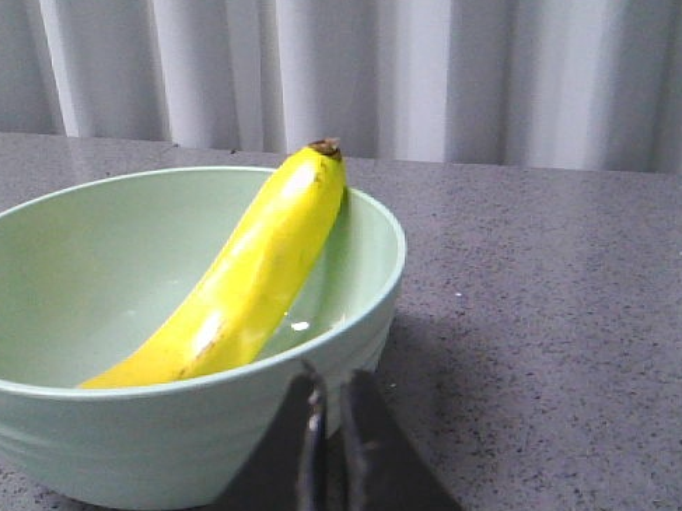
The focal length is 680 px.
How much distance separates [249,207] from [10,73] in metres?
0.596

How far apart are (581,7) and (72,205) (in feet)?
1.463

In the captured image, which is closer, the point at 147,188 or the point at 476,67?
the point at 147,188

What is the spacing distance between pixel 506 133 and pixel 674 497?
0.438 meters

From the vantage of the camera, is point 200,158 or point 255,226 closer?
point 255,226

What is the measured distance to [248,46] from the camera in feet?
2.250

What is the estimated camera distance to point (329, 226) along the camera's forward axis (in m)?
0.330

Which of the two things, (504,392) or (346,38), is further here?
(346,38)

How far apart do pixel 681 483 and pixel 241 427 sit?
0.191 m

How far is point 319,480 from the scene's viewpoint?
8.7 cm

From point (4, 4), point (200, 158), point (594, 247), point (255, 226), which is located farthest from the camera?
point (4, 4)

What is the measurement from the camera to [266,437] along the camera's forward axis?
0.091m

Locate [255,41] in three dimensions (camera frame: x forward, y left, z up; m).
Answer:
(0.679, 0.085, 0.214)

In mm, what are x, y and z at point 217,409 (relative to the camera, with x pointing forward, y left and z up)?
(217, 39, -48)

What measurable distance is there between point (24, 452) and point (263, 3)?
533mm

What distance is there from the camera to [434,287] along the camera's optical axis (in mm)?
444

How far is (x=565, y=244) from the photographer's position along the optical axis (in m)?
0.497

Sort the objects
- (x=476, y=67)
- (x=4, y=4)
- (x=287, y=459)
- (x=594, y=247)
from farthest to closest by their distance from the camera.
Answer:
1. (x=4, y=4)
2. (x=476, y=67)
3. (x=594, y=247)
4. (x=287, y=459)

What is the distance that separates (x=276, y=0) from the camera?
64.7cm

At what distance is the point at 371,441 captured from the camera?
89 mm

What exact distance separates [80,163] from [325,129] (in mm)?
251

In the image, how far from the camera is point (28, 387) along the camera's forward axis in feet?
0.686

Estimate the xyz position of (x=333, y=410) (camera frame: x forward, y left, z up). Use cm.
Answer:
(9.7, 0.1, -2.2)
